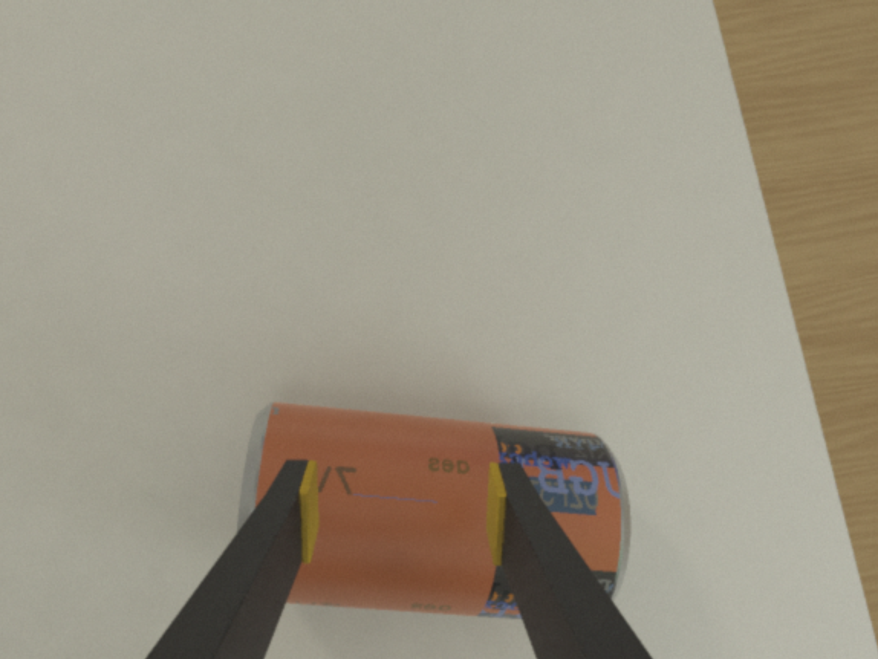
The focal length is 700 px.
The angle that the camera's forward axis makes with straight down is 15 degrees.
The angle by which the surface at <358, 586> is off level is 44 degrees.
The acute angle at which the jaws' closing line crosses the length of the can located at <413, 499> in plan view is 4 degrees.
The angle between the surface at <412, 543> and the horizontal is 15 degrees.
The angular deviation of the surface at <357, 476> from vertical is 71 degrees.
